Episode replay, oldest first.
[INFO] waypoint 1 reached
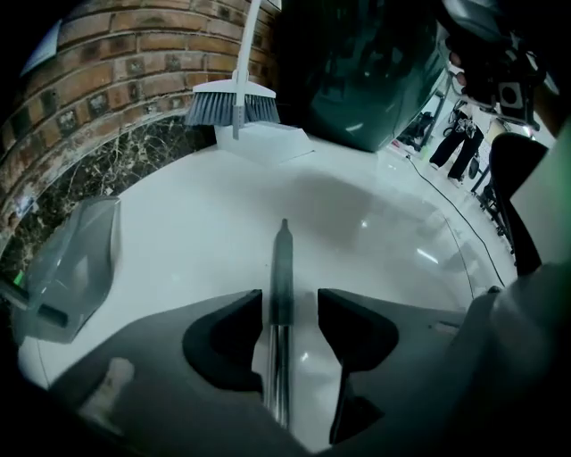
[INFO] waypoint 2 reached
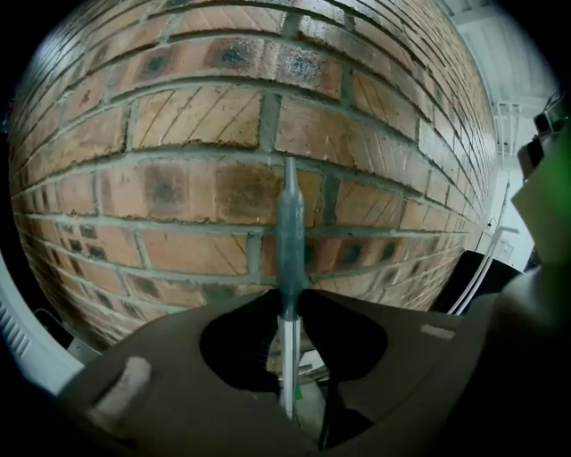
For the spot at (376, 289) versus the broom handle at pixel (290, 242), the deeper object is the spot at (376, 289).
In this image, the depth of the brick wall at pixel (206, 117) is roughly 7.7 centimeters.
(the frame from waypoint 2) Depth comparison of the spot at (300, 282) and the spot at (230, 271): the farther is the spot at (230, 271).
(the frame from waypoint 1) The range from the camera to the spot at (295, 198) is 23.6 centimeters.
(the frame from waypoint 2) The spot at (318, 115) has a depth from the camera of 9.4 centimeters.
